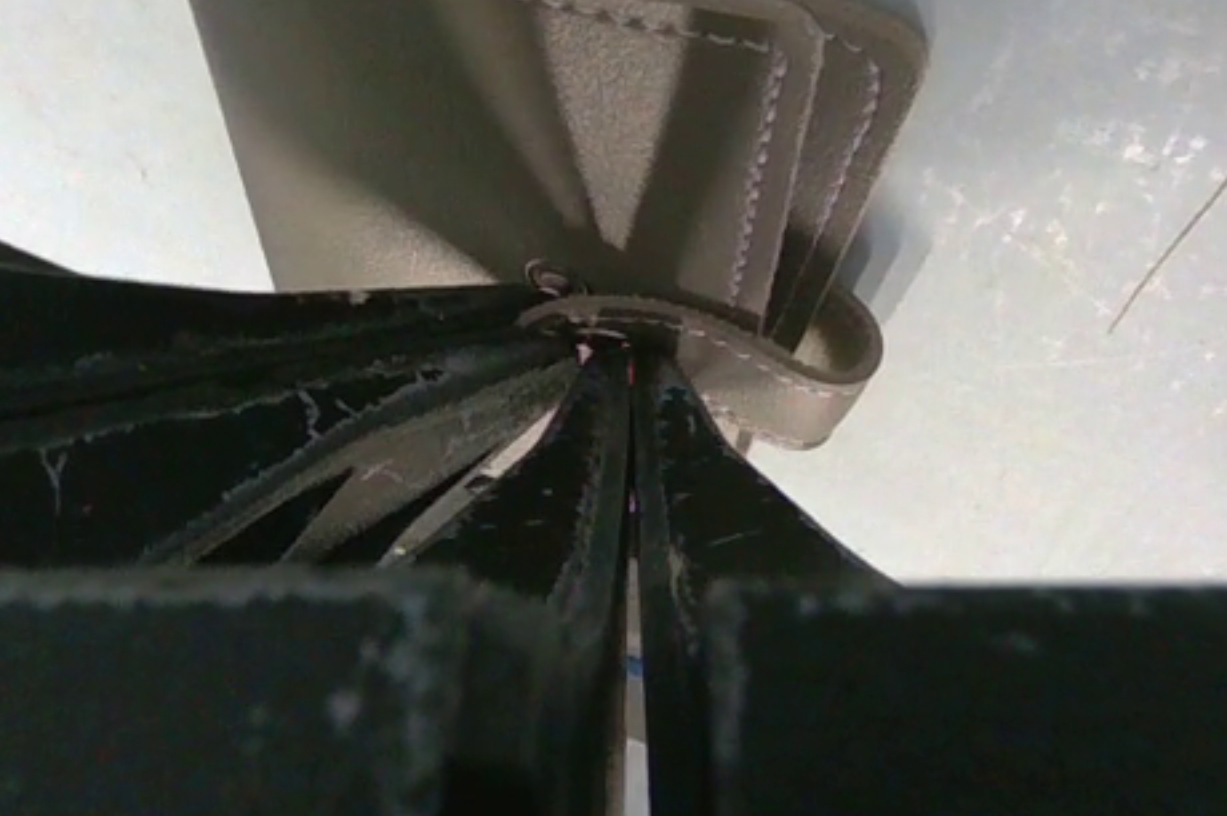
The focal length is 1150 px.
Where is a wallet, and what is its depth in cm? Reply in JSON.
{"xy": [556, 100], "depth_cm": 11.5}
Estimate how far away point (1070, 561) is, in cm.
16.7
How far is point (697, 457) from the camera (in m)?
0.10
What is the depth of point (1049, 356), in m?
0.14
